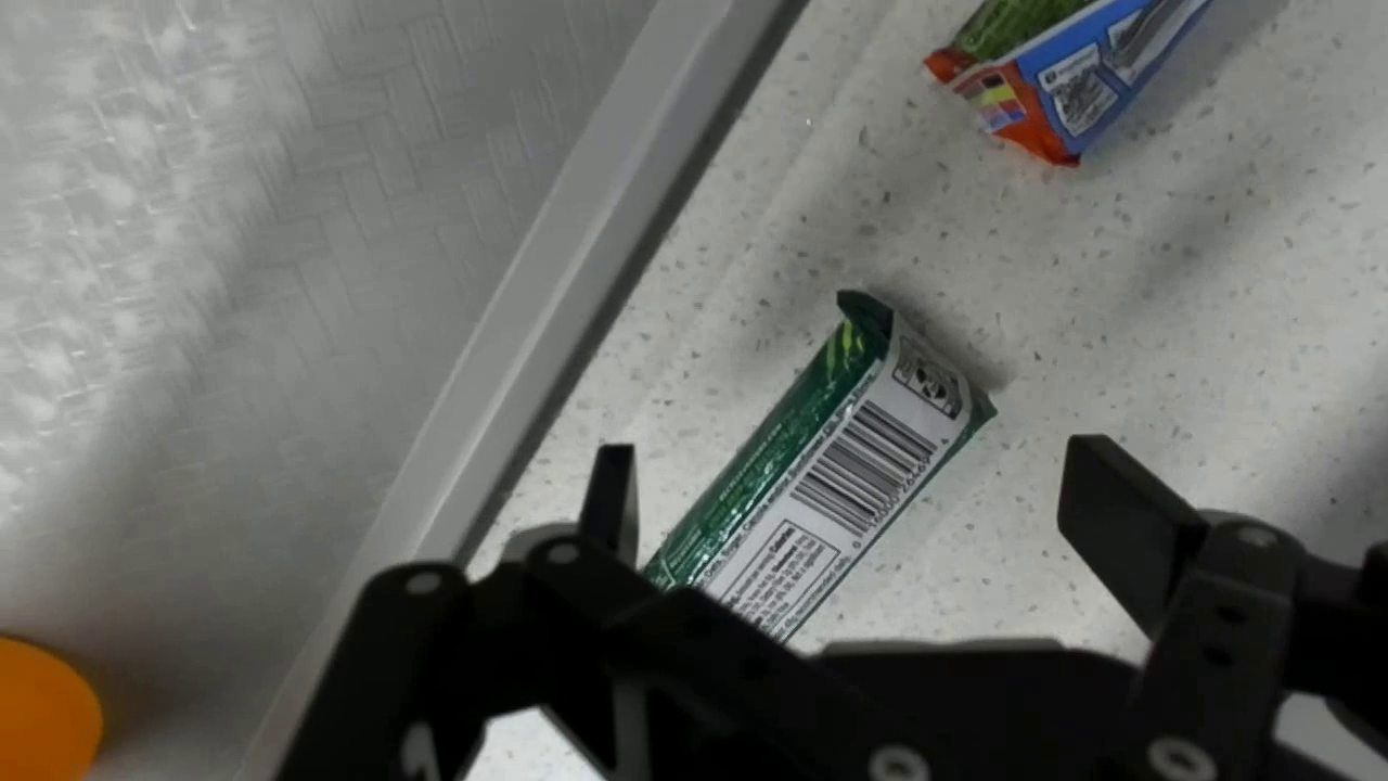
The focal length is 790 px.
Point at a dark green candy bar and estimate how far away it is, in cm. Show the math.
Location: (824, 477)
Edge pixels: (755, 432), (888, 526)
Apparent size = sqrt((888 - 755)**2 + (526 - 432)**2) = 163 px
Real size ~ 4.3 cm
Depth = focal length * real size / apparent size = 790 * 4.3 / 163 = 20.8 cm
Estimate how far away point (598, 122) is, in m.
0.177
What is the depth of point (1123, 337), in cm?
21.9
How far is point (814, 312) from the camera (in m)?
0.205
